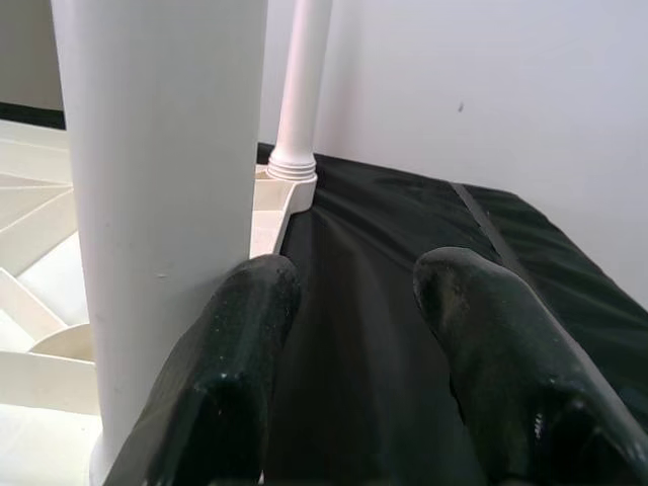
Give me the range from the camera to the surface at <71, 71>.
7.0 cm
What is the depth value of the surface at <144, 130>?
7.1 cm
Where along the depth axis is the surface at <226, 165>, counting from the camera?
8.3 cm
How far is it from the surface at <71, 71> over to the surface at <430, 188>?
49.1 cm
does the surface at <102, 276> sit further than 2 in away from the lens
Yes
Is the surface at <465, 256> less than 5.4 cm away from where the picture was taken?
No
